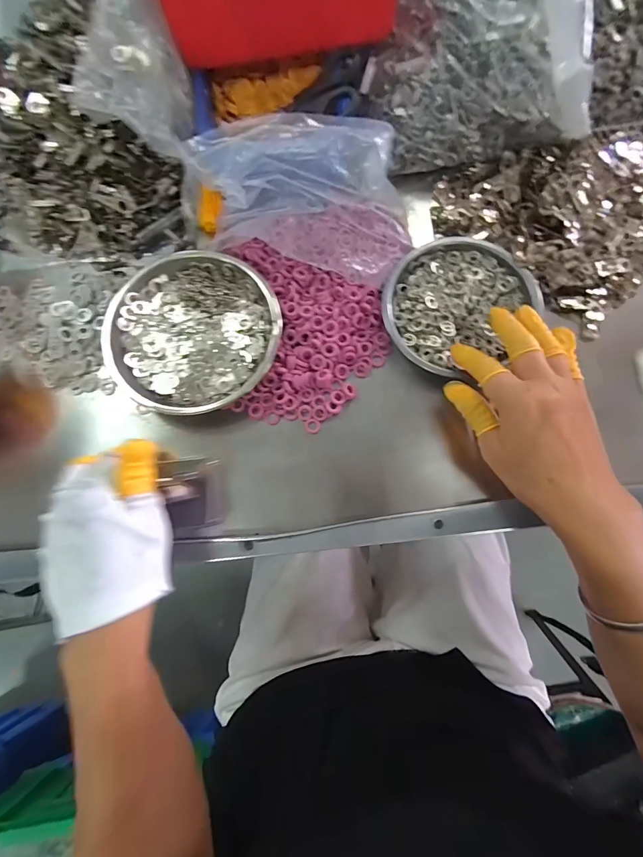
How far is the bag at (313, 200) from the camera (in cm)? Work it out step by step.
Edges: (188, 145), (391, 145)
Physical span ~ 16.9 cm
Span in pixels = 391 - 188 = 203 px
Focal length ~ 380 px
Distance from the camera = focal length * physical span / span in pixels = 380 * 16.9 / 203 = 31.6 cm
